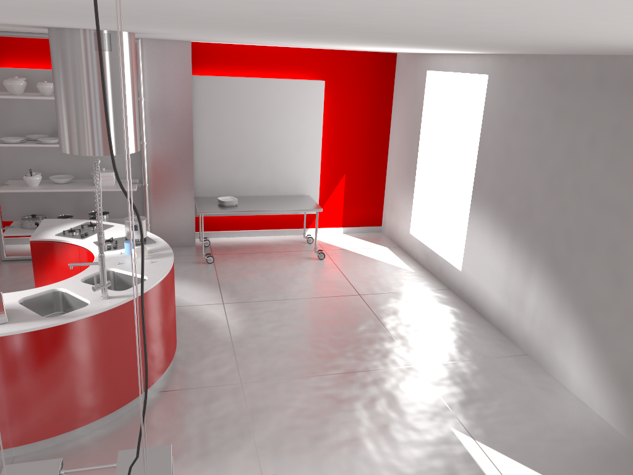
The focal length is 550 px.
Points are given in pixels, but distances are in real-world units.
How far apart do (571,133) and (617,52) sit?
3.30 ft

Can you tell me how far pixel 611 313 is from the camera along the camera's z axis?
4024 millimetres

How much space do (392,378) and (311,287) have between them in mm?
1950

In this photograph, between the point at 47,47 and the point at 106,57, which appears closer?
the point at 106,57

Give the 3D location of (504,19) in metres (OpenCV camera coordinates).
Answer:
(0.52, -0.60, 1.51)

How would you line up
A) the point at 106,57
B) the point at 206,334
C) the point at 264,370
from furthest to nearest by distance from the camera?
the point at 206,334 > the point at 264,370 > the point at 106,57

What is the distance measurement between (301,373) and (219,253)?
9.83ft

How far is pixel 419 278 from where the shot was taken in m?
6.65

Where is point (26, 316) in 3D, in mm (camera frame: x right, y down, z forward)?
(-1785, 486, 3379)

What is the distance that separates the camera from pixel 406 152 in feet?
24.3

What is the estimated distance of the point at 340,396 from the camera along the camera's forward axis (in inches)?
167

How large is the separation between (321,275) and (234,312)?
4.65 ft

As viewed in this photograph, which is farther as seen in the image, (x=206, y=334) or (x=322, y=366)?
(x=206, y=334)

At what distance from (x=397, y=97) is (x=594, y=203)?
13.2 feet

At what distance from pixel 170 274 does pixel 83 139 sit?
1.28 meters

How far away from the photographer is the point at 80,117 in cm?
427

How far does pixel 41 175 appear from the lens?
21.8 ft

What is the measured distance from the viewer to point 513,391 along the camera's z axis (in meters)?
4.43

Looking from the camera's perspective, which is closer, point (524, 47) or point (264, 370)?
point (524, 47)

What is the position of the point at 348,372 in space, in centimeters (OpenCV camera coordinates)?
(27, 112, 458)

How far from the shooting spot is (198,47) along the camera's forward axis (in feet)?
22.7

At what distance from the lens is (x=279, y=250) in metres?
7.38

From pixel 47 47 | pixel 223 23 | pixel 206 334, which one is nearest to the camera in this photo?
pixel 223 23
